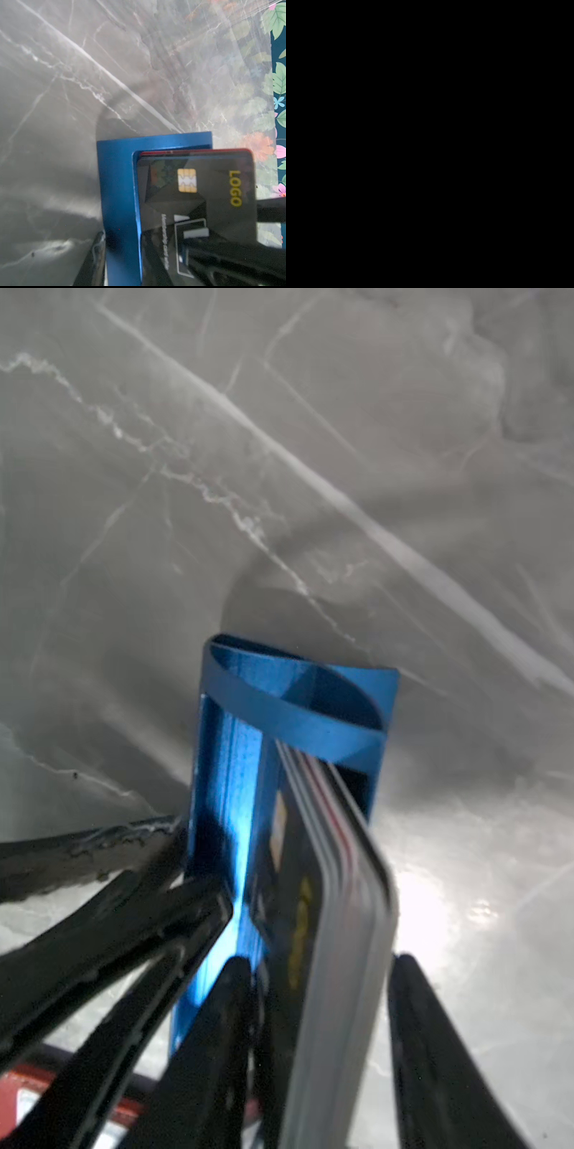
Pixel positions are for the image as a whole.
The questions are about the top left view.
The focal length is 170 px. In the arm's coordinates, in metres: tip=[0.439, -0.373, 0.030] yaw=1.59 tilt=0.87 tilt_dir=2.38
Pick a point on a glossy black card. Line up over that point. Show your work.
Glossy black card: pixel (197, 200)
Spot straight below the gripper: (126, 239)
Error right in the image ≈ 0.014 m
Error up in the image ≈ 0.023 m
Image right, in the arm's axes = (cos(yaw), sin(yaw)) = (cos(1.59), sin(1.59)) = (-0.019, 1.000)
Image up, in the arm's axes = (-sin(yaw), cos(yaw)) = (-1.000, -0.019)
Move = error right × image right + error up × image up = 0.014 × (-0.019, 1.000) + 0.023 × (-1.000, -0.019) = (-0.023, 0.014) m
Target = tip + move = (0.439, -0.373) + (-0.023, 0.014) = (0.416, -0.359) m
Distance to move = √((-0.023)² + 0.014²) = 0.027 m
Lined up before moving (within 0.02 m)? 0.027 ≥ 0.02, so no
